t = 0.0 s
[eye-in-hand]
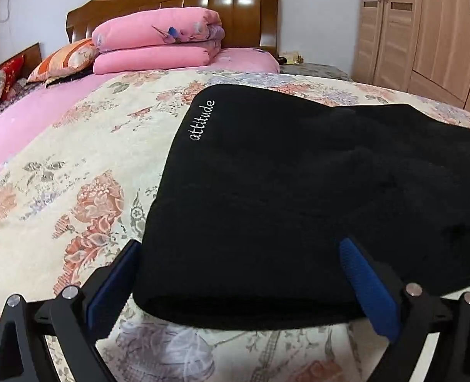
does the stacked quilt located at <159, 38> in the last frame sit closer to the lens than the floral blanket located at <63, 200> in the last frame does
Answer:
no
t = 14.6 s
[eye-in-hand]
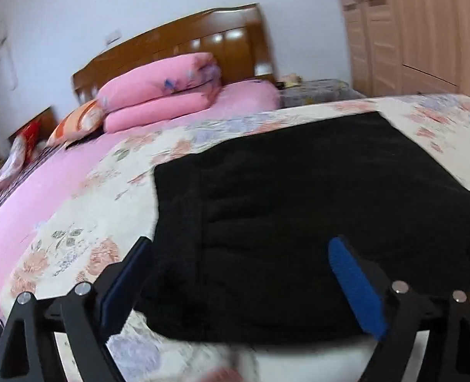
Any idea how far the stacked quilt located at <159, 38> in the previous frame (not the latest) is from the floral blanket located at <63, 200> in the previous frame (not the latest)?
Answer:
103.2 centimeters
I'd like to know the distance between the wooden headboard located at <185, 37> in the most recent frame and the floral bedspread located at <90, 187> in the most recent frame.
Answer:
146.0 centimeters
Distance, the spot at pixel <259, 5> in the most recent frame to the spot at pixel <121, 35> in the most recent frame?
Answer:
114.2 centimeters
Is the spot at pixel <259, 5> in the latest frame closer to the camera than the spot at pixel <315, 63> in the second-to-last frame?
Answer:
yes
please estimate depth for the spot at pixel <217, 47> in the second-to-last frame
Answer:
114.1 centimeters
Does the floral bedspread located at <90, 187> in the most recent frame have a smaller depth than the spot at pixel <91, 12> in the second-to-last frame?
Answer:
yes
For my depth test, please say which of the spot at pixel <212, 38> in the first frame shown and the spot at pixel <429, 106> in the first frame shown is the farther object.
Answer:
the spot at pixel <212, 38> in the first frame shown
